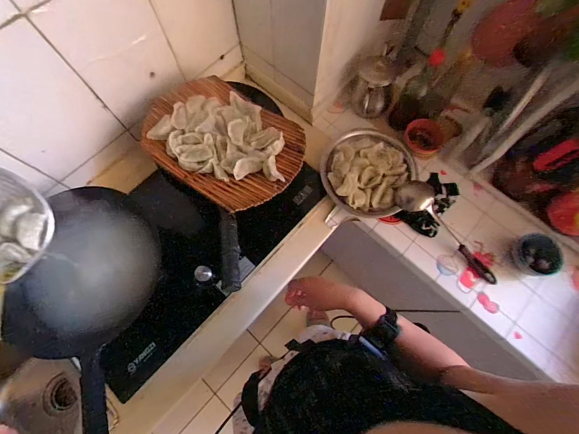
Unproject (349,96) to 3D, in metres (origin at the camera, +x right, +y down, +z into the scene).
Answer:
(0.188, -0.378, 0.884)

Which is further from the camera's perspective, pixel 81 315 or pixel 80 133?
pixel 80 133

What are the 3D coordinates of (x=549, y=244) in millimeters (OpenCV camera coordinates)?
(664, 70, 723)

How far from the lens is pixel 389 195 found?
2.532 feet

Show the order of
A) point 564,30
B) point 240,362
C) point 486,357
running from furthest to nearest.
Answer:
1. point 240,362
2. point 486,357
3. point 564,30

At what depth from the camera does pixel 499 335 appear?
2.263 feet

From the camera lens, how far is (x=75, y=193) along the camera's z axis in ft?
1.954

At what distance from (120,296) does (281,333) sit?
944 millimetres

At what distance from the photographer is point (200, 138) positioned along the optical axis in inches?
25.40

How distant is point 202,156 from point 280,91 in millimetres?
377

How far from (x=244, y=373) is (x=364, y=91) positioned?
1.339 m

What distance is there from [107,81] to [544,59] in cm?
88.3

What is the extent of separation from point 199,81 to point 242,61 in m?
0.242

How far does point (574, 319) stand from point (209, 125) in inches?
39.02

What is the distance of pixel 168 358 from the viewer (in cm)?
65.3

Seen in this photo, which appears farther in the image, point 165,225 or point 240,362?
point 240,362

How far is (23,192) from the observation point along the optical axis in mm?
413

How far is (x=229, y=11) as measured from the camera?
732mm

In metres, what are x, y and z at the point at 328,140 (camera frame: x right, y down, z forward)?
(0.116, -0.225, 0.831)

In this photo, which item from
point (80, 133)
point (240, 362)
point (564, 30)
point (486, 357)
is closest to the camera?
point (564, 30)

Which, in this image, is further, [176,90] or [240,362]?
[240,362]

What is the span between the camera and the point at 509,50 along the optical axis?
711 millimetres

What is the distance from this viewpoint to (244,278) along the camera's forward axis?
70.3cm
